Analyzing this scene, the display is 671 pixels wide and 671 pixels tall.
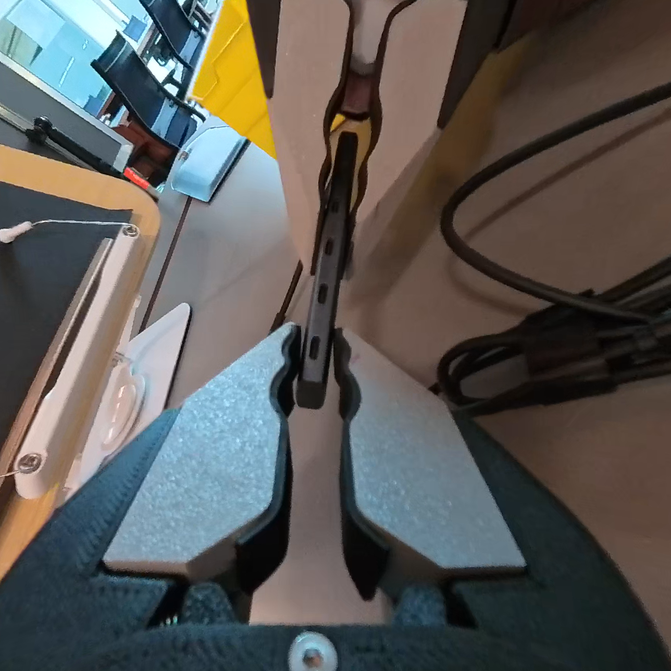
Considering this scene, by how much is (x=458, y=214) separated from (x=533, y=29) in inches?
4.13

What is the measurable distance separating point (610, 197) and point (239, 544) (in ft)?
0.61

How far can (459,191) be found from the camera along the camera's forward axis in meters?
0.16

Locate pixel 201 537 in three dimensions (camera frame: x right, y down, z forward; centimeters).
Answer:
(-2.2, 3.3, 6.4)

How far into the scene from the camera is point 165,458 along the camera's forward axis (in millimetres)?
79

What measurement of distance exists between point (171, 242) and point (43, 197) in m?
0.24

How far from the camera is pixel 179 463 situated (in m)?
0.08

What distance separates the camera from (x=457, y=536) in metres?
0.07

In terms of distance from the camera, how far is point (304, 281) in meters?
0.30

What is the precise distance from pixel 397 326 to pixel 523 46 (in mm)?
181

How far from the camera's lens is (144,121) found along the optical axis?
8.228 ft

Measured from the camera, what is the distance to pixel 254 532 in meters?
0.07

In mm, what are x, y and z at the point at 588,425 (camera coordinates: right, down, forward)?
(82, 31, 138)

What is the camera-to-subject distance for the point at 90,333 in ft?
0.91

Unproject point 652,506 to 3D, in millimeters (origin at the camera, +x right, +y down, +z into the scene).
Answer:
(88, 49, 118)

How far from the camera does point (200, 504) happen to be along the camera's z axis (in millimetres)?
70
